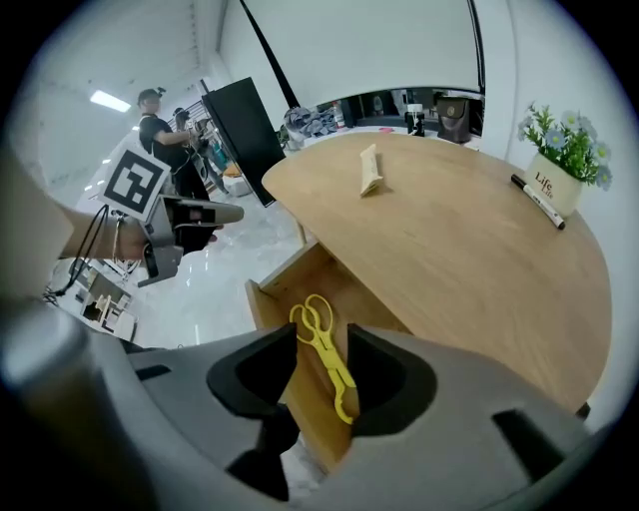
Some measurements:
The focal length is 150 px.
Say whether the spot at x=186, y=298 sits closer to the lens than the spot at x=190, y=271 does. Reply YES or NO. YES
Which of the spot at x=277, y=160 or the spot at x=416, y=234 is the shorter distance from the camera? That would be the spot at x=416, y=234.
Find the distance between the spot at x=190, y=271 and the spot at x=360, y=224. (in meters) No need to be exact. Estimated: 1.62 m.
How much farther away does the spot at x=238, y=267 sit than the spot at x=360, y=224 (meters)? No need to be exact. Estimated 0.76 m.
Determine whether the spot at x=204, y=297 is positioned at a distance of less than 1.3 m from the camera. Reply YES or NO. YES
If you stretched a string from the spot at x=238, y=267 straight to the spot at x=204, y=297, how long would it be (meters)? No need to be exact. About 0.34 m.
Let me check the distance from the spot at x=416, y=234 to the spot at x=186, y=298. (in meters) No need to be exact. Close to 1.50 m.
